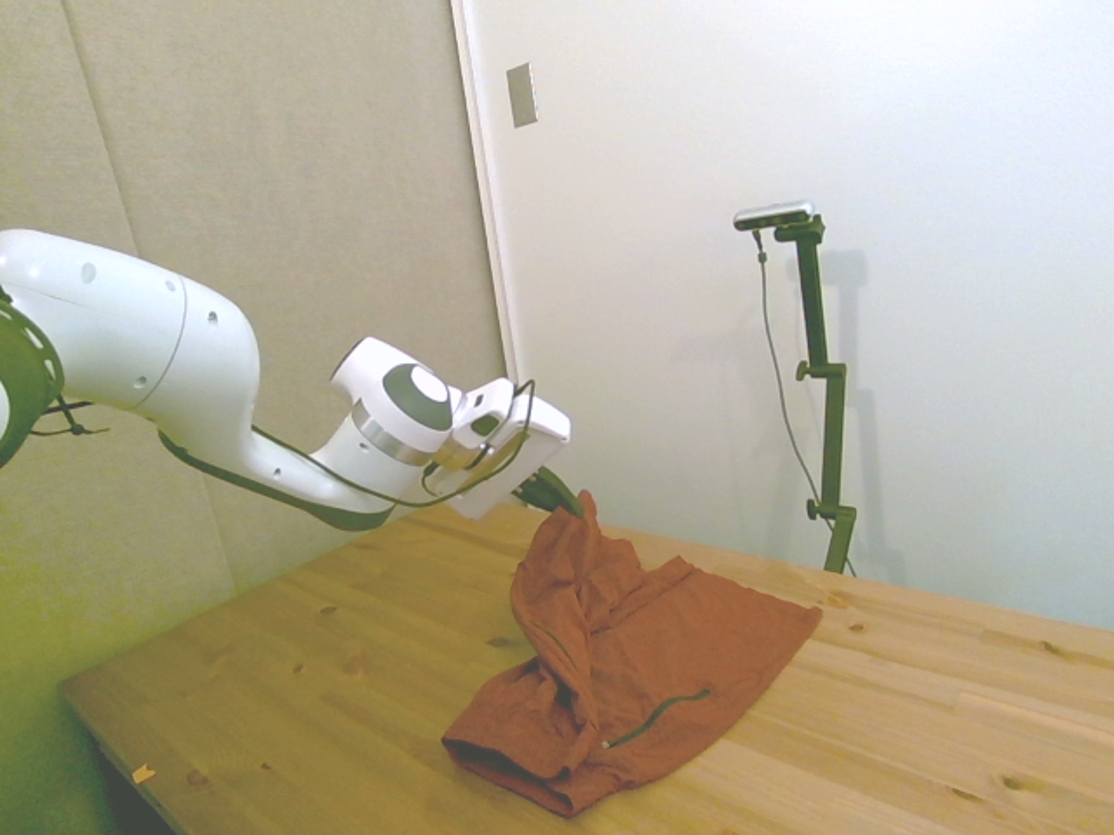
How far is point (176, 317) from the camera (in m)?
0.477
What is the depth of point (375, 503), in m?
0.694
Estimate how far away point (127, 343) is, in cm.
45.4
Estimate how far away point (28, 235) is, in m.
0.428
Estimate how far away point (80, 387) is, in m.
0.455
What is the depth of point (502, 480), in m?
0.840
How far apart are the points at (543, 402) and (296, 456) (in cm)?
27.8
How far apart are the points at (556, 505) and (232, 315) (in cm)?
46.8
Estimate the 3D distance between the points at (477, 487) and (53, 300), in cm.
50.5
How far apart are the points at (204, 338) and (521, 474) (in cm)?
41.9
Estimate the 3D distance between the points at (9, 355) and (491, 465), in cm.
51.7
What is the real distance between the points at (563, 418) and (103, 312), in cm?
47.2
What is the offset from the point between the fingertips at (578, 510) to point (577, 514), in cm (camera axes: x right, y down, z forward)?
-0.3, 0.3, -1.1
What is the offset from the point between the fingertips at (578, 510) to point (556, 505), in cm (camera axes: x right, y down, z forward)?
-2.9, -0.9, -1.8
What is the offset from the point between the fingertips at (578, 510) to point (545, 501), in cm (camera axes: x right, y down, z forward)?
-4.3, -1.4, -2.0
